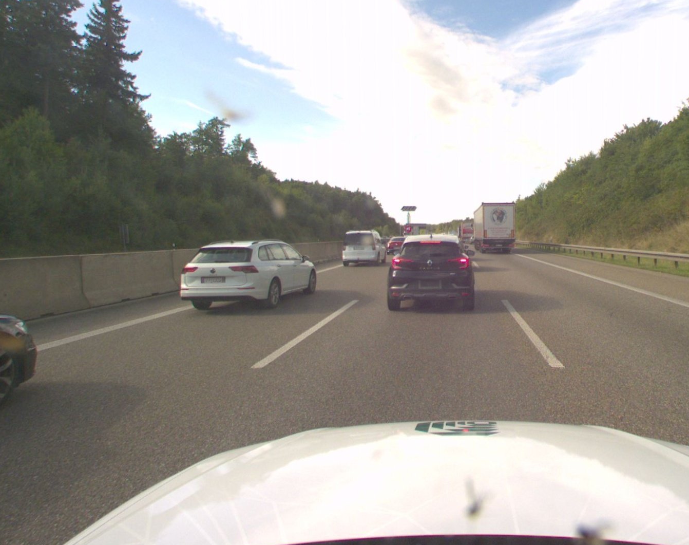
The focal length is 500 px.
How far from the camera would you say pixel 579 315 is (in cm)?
863

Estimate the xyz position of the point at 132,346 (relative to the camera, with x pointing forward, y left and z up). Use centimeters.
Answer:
(810, 290, -101)

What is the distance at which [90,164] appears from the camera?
183 feet

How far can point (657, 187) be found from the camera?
35536 millimetres

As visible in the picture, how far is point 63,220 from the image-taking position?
43097 mm

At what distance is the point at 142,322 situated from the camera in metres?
10.2

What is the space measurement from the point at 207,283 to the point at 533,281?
9.73 metres

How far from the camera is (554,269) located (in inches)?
792

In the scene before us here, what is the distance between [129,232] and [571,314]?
47119 millimetres

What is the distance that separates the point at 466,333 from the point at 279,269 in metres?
5.24

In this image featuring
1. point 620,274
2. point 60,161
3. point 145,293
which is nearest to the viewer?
point 145,293

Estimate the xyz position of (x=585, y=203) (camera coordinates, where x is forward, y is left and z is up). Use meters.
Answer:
(56.55, -29.85, 8.36)

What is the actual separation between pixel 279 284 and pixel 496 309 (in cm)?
483

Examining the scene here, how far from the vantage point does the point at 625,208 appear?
37642 mm

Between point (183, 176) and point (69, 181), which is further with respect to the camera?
point (183, 176)

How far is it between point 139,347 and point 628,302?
9.08 metres

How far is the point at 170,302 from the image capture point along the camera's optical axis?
13.1 meters

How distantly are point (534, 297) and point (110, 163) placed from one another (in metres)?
56.7

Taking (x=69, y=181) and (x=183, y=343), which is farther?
(x=69, y=181)

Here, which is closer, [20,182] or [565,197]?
[20,182]

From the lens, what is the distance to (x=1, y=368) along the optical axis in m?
5.41

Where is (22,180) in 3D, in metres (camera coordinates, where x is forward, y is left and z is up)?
(39.82, 21.62, 6.53)

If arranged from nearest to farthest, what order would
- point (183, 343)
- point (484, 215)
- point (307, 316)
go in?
point (183, 343), point (307, 316), point (484, 215)
